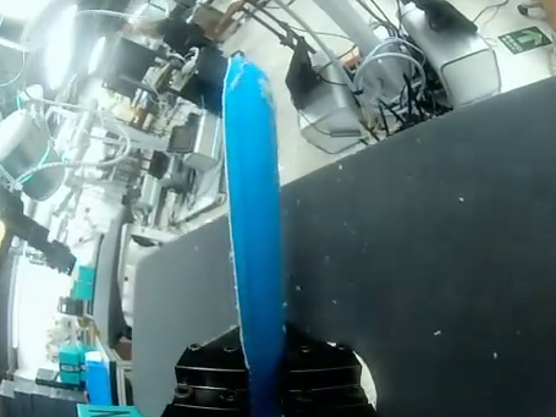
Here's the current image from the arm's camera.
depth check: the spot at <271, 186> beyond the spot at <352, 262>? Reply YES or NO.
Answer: NO
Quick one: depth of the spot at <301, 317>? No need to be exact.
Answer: 0.21 m
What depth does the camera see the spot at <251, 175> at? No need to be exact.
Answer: 0.06 m
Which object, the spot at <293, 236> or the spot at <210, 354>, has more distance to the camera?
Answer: the spot at <293, 236>
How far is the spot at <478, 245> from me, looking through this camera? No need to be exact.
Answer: 0.12 m
